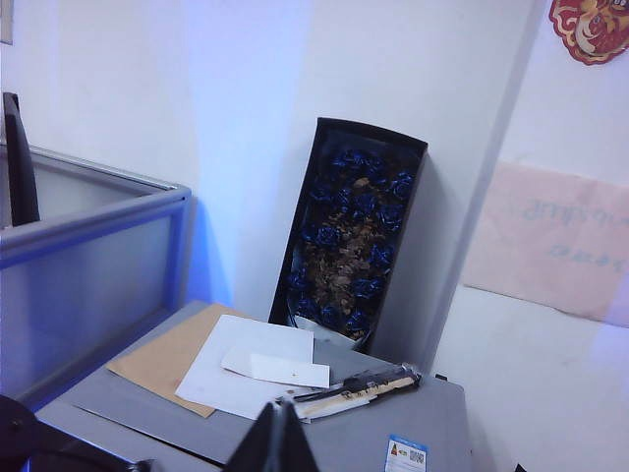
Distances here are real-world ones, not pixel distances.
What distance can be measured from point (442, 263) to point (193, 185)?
1.913 ft

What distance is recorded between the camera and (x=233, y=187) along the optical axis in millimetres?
1006

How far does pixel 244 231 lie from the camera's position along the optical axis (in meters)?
1.023

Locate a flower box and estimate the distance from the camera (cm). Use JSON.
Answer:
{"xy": [353, 231], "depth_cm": 86.8}

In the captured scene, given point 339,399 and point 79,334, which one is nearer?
point 339,399

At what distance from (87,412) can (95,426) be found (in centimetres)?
2.3

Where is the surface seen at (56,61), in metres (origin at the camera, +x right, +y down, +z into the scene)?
(-0.617, -0.405, 1.049)

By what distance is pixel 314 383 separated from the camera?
0.572m

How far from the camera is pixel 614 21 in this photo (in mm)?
634

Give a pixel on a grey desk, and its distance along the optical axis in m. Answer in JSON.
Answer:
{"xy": [432, 422], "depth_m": 0.566}

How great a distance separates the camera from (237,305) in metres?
1.074

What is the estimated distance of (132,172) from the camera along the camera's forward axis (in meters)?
1.062

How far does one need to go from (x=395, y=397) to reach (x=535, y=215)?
13.95 inches

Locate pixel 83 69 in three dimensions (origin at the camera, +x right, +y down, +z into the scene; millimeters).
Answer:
(-547, -381, 1037)

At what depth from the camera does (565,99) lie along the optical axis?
0.662 m

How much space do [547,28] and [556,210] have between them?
26.9cm

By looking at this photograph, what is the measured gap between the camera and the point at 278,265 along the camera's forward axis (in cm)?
102.1

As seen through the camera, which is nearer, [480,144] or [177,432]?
[177,432]
